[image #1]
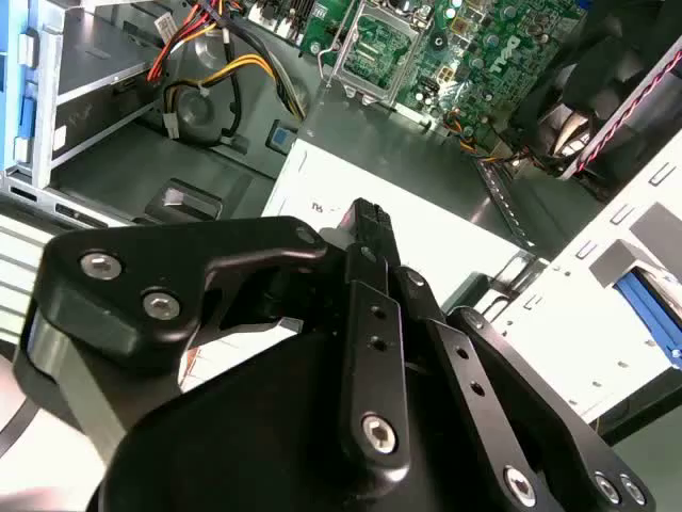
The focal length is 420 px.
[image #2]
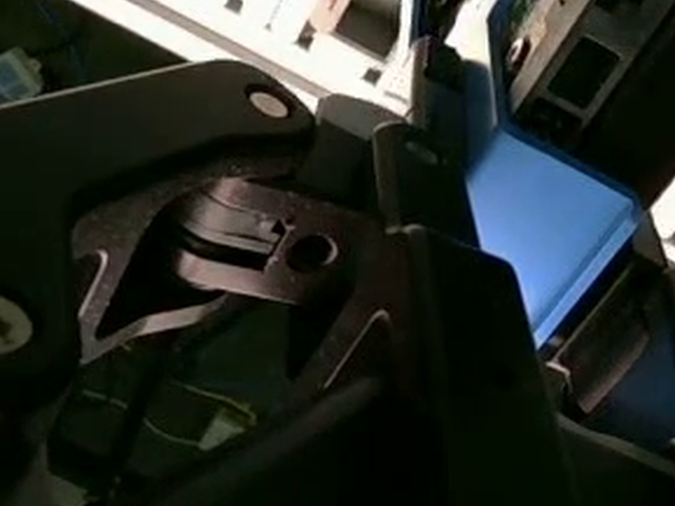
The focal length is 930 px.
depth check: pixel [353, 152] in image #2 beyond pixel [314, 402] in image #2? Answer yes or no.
yes
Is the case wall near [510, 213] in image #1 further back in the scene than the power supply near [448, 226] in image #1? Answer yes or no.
yes
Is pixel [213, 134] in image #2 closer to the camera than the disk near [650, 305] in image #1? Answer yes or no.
yes
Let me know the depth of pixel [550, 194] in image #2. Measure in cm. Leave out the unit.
12.5
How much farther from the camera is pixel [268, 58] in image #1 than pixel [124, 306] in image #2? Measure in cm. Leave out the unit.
18.7
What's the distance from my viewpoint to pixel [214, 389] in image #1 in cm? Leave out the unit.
6.8
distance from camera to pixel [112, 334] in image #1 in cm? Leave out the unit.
6.6
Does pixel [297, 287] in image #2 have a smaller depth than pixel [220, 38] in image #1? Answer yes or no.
yes
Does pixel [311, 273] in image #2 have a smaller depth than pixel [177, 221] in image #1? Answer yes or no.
yes
